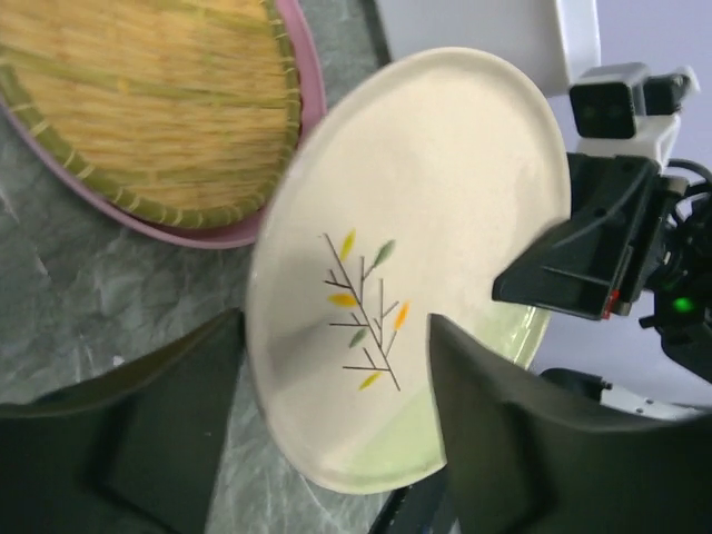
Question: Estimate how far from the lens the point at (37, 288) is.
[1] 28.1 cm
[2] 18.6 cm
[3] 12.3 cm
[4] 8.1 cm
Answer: 2

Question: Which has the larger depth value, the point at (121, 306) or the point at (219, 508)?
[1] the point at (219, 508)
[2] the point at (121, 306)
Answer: 1

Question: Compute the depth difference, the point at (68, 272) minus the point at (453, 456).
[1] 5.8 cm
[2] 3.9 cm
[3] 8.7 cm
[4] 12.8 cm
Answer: 3

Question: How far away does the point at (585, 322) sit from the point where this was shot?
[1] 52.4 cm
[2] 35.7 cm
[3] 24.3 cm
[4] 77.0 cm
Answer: 4

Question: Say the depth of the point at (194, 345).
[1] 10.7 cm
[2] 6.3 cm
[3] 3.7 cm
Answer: 1

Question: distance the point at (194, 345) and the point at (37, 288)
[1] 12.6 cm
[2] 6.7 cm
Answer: 1

